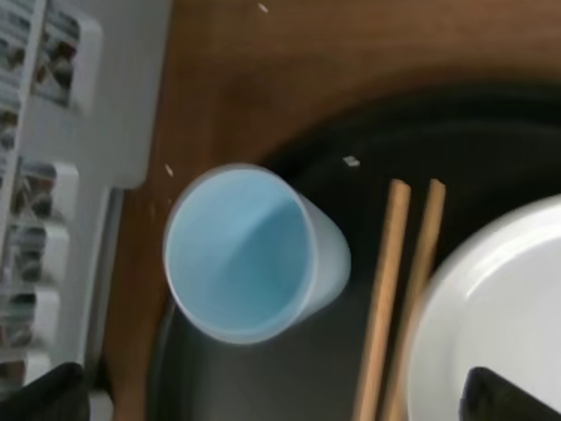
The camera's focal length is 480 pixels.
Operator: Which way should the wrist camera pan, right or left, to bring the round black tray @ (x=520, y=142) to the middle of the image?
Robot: right
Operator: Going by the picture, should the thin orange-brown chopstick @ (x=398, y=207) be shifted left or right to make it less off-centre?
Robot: left
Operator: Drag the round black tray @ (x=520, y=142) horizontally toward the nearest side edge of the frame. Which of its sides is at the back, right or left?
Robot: left
